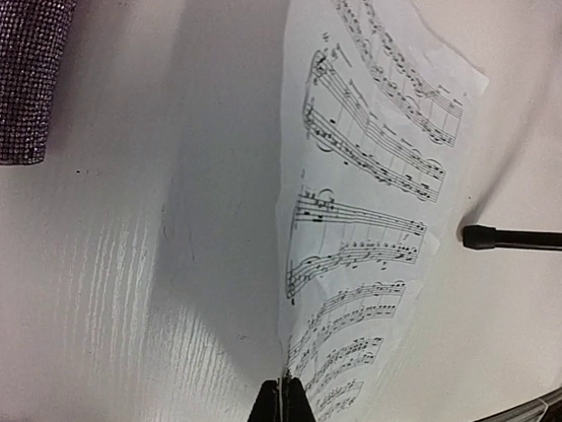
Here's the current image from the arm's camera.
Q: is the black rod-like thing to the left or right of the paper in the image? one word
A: Right
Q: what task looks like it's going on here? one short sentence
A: The gripper seems to be handling a sheet of paper on the table.
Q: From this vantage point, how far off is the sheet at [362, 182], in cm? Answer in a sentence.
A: The z-distance from the camera to the sheet at [362, 182] is 19.9 cm.
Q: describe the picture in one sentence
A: A dark gripper is at the edge of a sheet of printed music on a white surface, with a sparkly dark object at the upper left and a black rod-like object on the right.
